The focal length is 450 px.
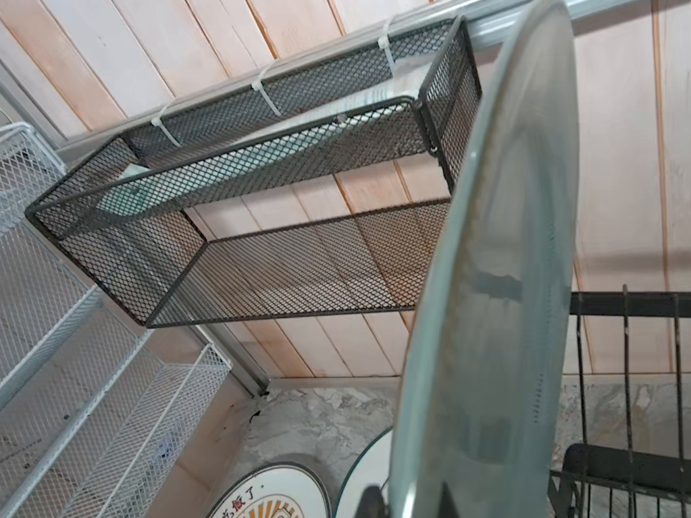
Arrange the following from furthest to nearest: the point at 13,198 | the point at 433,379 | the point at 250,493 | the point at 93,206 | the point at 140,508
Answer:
the point at 250,493 > the point at 140,508 > the point at 13,198 > the point at 93,206 > the point at 433,379

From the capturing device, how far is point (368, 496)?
0.089 metres

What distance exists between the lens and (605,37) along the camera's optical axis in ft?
0.955

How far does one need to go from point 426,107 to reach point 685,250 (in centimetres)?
30.9

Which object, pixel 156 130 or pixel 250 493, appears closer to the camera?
pixel 156 130

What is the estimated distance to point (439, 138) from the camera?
21.1cm

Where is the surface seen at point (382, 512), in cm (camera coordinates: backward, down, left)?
(-8.2, 4.2, -0.7)

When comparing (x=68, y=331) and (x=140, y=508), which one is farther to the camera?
(x=140, y=508)

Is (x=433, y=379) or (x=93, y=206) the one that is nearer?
(x=433, y=379)

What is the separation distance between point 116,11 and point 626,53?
1.348 ft

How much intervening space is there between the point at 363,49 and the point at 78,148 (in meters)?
0.330

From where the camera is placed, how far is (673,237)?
14.13 inches

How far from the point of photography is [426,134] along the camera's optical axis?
0.209 meters

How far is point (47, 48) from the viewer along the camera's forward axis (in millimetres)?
461

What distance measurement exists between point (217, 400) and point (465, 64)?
567 millimetres

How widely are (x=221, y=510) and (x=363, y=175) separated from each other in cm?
40.4

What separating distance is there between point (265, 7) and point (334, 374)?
0.463 metres

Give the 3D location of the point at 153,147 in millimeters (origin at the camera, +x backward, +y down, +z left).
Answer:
(-438, -95, 170)

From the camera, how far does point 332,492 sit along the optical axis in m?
0.519

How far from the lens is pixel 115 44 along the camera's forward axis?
1.426ft

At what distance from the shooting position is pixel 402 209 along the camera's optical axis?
0.445 meters

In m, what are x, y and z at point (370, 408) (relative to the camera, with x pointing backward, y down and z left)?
(-0.579, 0.176, -0.036)

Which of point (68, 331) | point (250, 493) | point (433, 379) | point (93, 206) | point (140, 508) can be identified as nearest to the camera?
point (433, 379)
